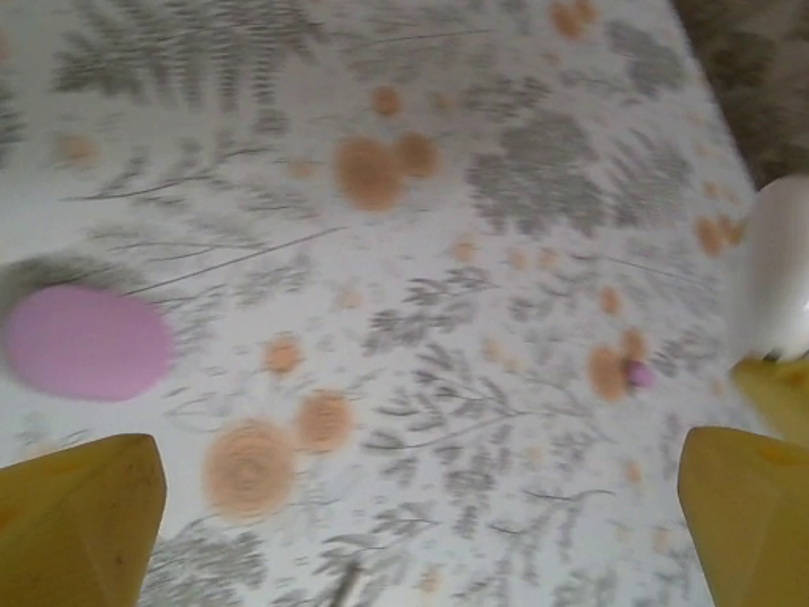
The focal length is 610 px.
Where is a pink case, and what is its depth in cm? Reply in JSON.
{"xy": [86, 343], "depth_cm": 22.9}
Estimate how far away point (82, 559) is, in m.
0.074
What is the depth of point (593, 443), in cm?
39.9
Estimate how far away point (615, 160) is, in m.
0.515
